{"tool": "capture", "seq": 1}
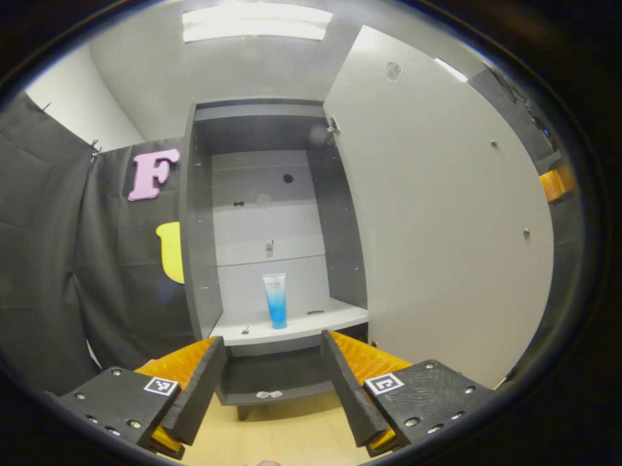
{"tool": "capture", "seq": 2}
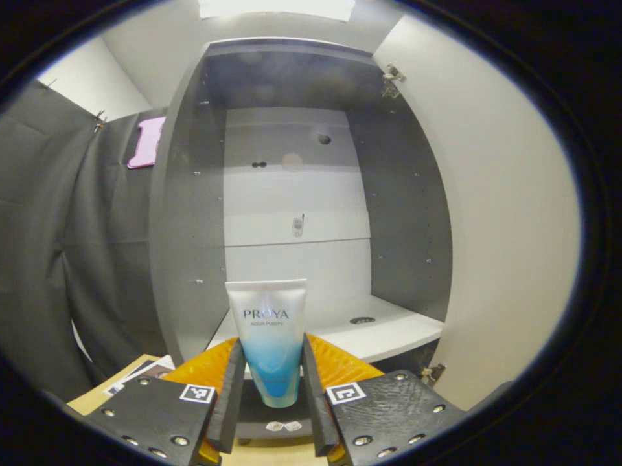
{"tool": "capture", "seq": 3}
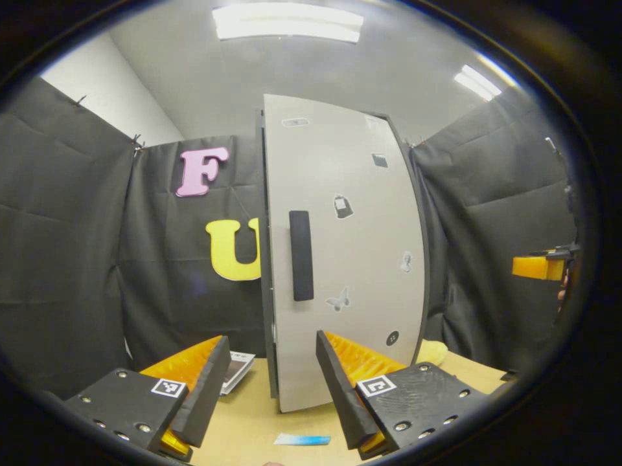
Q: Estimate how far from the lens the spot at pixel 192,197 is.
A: 94.3 cm
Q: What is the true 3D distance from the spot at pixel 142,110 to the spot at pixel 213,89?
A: 80.7 cm
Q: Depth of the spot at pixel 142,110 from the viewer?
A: 115.4 cm
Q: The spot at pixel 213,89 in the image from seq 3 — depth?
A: 152.9 cm
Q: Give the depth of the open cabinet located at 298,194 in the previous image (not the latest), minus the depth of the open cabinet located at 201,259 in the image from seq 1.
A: 8.2 cm
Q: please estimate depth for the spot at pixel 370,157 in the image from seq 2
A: 48.4 cm
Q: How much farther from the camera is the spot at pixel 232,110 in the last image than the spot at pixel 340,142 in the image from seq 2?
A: 141.3 cm
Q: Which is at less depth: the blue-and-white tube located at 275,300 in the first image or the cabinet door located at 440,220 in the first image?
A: The cabinet door
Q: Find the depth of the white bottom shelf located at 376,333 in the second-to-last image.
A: 28.5 cm
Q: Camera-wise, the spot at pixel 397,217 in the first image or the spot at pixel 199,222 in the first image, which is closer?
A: The spot at pixel 397,217 in the first image
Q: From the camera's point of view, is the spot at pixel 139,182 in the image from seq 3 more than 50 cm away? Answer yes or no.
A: Yes
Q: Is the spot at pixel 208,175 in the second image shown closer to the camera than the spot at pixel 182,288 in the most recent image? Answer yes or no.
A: Yes
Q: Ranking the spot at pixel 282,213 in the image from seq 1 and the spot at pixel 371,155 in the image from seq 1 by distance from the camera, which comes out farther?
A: The spot at pixel 282,213 in the image from seq 1
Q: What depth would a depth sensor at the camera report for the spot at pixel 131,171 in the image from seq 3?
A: 83.1 cm
